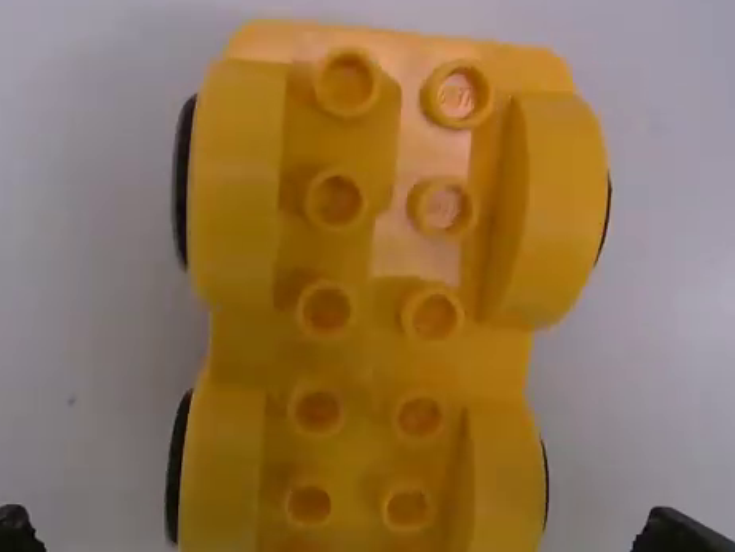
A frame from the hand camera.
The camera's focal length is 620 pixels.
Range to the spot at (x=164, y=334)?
4.4 in
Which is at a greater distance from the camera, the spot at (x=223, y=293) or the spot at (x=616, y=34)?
The spot at (x=616, y=34)
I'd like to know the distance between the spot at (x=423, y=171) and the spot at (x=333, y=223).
0.6 in
